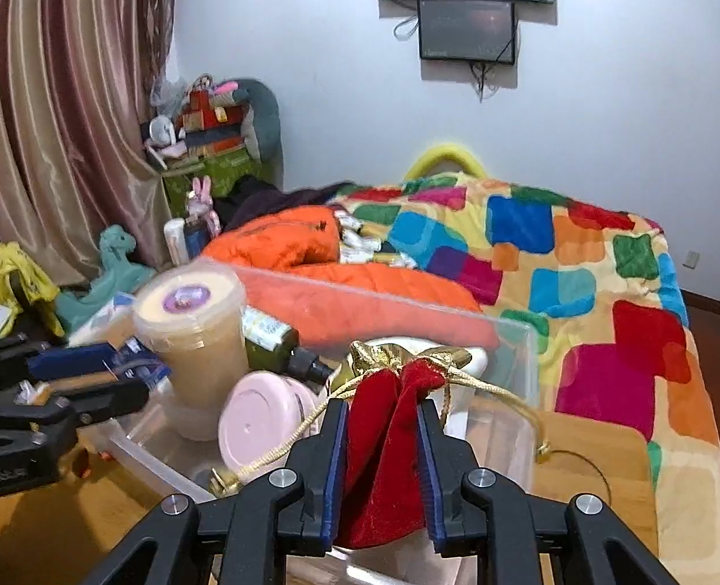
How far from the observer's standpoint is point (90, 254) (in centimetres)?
148.1

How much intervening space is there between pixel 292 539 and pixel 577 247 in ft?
2.272

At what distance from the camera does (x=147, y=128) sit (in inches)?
62.13

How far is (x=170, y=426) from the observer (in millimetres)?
217

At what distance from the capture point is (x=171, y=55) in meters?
1.614

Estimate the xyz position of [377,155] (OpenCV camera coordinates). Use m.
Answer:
(0.079, -0.675, 1.648)

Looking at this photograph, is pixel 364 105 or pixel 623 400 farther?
pixel 364 105

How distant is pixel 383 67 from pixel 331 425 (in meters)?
1.684

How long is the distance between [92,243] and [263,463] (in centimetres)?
196.2

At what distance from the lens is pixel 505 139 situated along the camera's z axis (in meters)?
1.369

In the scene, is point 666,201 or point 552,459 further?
point 666,201

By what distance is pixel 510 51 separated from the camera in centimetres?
108.1

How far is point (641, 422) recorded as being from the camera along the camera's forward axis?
1.020 feet

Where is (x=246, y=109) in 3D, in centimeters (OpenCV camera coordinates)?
(-59.2, -96.0, 160.2)

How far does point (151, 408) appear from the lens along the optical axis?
0.229m

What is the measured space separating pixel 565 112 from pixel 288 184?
1.471 meters

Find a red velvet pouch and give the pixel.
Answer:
(386,448)

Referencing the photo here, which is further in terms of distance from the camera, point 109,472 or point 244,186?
point 244,186
